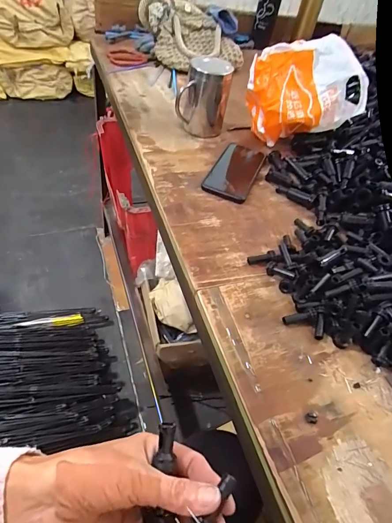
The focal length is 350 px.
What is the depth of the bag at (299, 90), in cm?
62.9
